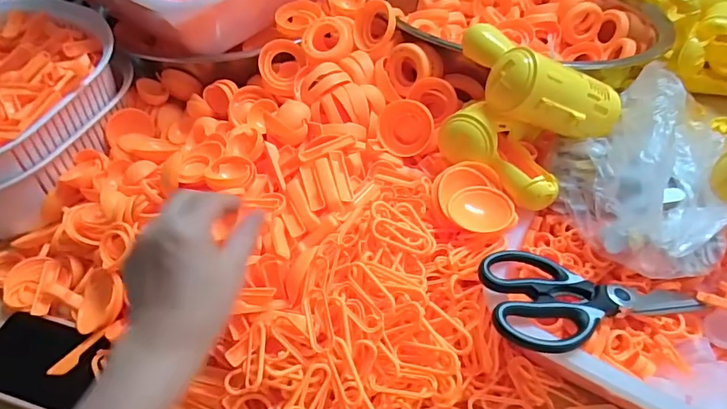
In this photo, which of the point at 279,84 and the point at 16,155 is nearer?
the point at 16,155

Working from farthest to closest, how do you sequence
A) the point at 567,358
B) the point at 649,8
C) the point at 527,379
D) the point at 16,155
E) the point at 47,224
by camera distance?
the point at 649,8 > the point at 47,224 > the point at 16,155 > the point at 527,379 > the point at 567,358

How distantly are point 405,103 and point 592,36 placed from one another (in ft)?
1.236

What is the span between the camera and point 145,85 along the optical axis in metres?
0.613

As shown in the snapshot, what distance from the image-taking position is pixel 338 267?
0.415 m

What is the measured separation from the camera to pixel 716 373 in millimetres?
368

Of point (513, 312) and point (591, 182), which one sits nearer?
point (513, 312)

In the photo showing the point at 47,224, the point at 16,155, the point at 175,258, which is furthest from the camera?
the point at 47,224

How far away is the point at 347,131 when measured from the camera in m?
0.502

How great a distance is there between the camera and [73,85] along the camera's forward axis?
1.686 ft

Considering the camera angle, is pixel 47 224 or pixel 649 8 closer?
pixel 47 224

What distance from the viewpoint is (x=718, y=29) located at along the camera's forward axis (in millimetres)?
643

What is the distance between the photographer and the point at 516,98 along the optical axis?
40.5 centimetres

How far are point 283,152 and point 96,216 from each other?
0.199 metres

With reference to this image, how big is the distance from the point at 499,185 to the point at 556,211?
2.45 inches

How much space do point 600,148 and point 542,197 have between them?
0.077 meters

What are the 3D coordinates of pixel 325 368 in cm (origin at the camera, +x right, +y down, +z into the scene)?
(-3.0, 13.0, 38.1)

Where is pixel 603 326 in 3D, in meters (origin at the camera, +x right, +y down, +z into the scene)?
(0.187, 0.095, 0.375)

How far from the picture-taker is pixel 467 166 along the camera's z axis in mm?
434

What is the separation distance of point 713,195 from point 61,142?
0.635m

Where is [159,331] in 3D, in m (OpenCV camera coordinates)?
(-0.125, 0.078, 0.296)

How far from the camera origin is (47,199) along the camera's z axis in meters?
0.530

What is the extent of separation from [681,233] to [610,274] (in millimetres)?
63
